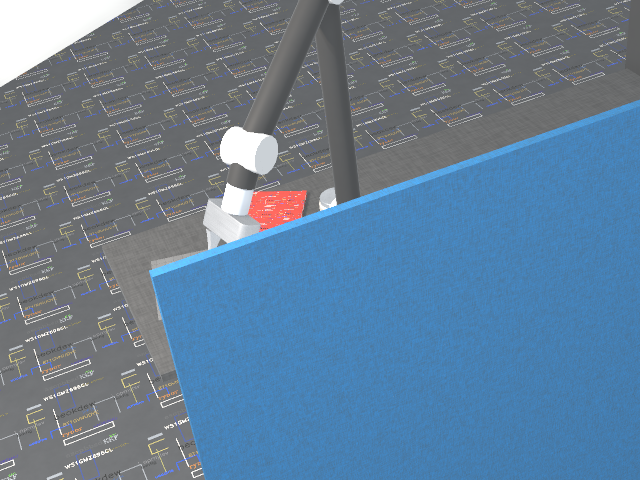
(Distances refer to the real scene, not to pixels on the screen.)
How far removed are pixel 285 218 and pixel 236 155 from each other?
813 mm

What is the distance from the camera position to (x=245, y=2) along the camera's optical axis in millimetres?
5432

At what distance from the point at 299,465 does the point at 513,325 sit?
0.538 m

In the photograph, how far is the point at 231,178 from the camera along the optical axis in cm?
195.6

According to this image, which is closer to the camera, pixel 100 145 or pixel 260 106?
pixel 260 106

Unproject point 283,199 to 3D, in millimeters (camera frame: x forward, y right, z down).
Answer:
(2805, -100, -111)

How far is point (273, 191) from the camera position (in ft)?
9.319

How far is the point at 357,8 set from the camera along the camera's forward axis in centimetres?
523.3

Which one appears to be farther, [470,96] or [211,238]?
[470,96]

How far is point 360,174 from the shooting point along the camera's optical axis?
288.9 centimetres

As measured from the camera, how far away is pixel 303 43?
200.1 cm

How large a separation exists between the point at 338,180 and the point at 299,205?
0.444 meters

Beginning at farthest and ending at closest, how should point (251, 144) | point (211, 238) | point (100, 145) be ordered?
point (100, 145) > point (211, 238) > point (251, 144)

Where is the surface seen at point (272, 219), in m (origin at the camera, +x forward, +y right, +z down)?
(2.737, -0.128, -0.055)

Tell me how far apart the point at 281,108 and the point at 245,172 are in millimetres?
146

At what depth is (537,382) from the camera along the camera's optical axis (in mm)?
2305

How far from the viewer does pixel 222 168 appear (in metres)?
4.181

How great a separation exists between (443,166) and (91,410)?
132.5 cm

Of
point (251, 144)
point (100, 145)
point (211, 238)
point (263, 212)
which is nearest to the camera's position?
point (251, 144)

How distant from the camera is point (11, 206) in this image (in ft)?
13.522

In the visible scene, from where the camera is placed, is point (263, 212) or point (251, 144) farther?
point (263, 212)

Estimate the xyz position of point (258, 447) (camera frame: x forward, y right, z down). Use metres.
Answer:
(2.037, -0.123, 0.415)

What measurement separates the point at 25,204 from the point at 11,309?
2.152 ft
